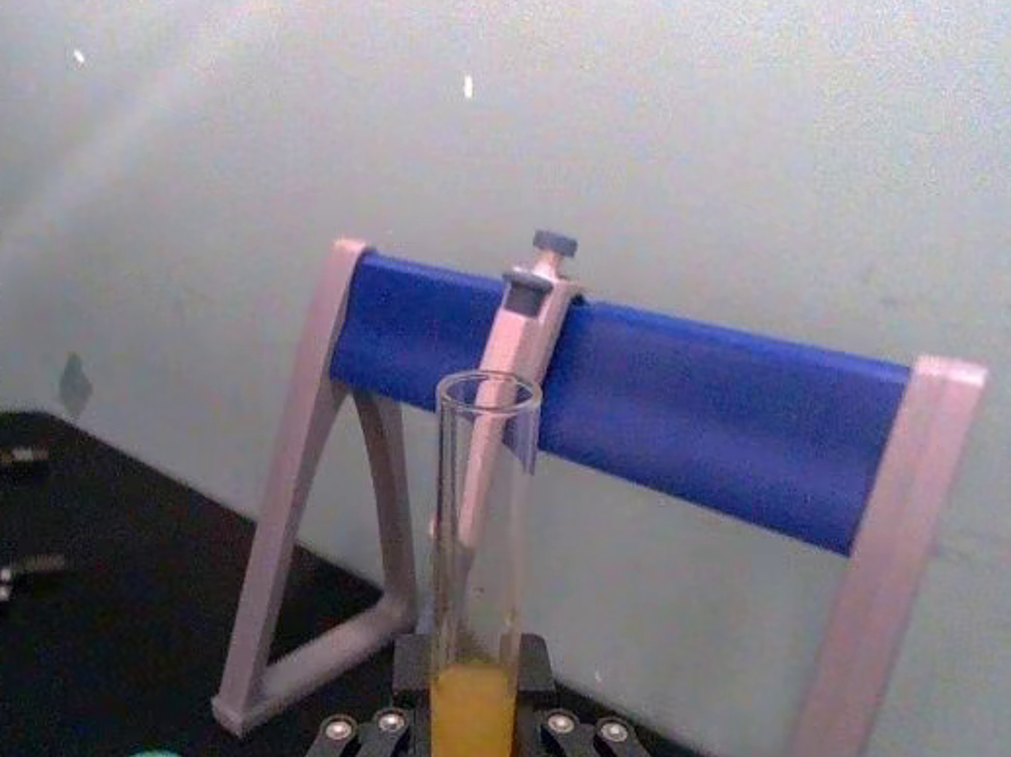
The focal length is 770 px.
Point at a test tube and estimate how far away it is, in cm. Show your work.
Pixel: (485, 627)
Edge pixels: (434, 590), (520, 593)
Apparent size = √((520 - 434)² + (593 - 590)²) = 86 px
Physical size ≈ 1.4 cm
Depth = focal length × physical size / apparent size = 770 × 1.4 / 86 = 12.5 cm
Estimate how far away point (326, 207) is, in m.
0.548
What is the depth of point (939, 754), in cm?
37.2
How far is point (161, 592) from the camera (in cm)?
55.1
